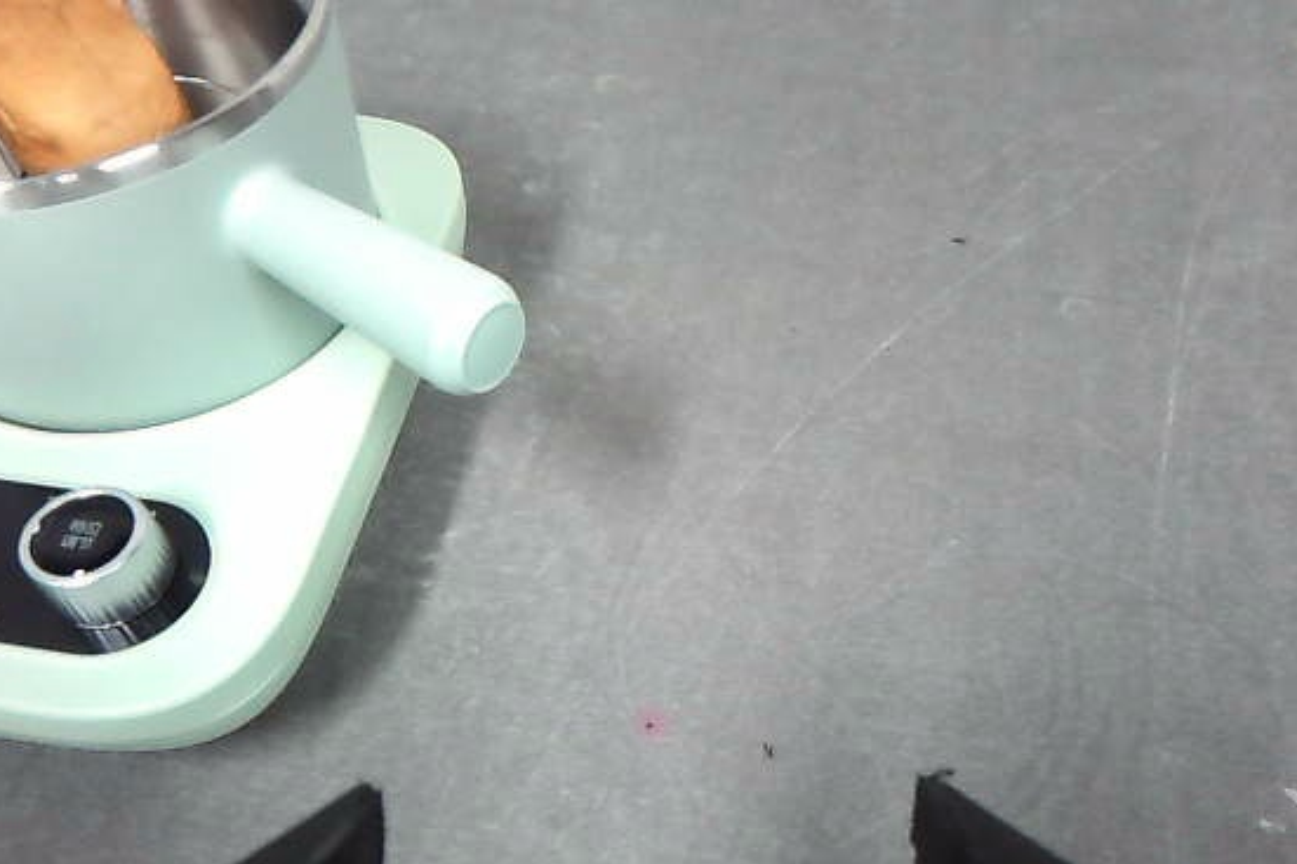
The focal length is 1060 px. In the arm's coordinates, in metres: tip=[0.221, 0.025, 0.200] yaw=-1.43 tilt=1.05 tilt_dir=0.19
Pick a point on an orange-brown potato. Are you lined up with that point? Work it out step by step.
Orange-brown potato: at (64, 81)
Going straight down, the gripper lands: below the picture
Gap right in the picture: about -0.154 m
Gap up in the picture: about 0.215 m
Picture right, in the arm's axes = (cos(yaw), sin(yaw)) = (cos(-1.43), sin(-1.43)) = (0.140, -0.990)
Picture up, in the arm's axes = (-sin(yaw), cos(yaw)) = (0.990, 0.140)
Move = gap right * picture right + gap up * picture up = -0.154 * (0.140, -0.990) + 0.215 * (0.990, 0.140) = (0.191, 0.183) m
New position = tip + move = (0.221, 0.025) + (0.191, 0.183) = (0.412, 0.208) m
Distance to move = sqrt(0.191^2 + 0.183^2) = 0.265 m
Lined up (within 0.02 m)? 0.265 >= 0.02, so no
